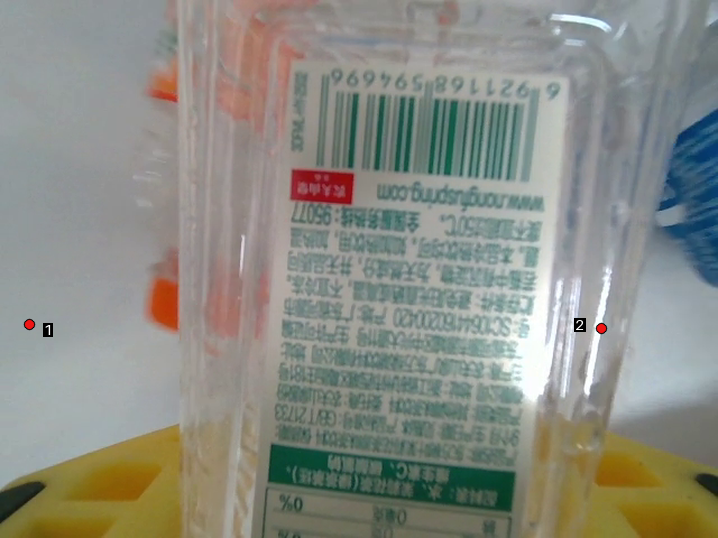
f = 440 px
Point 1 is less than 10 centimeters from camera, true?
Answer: no
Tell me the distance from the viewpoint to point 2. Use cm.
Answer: roughly 16.5 centimeters
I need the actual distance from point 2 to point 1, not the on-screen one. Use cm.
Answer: roughly 24.3 centimeters
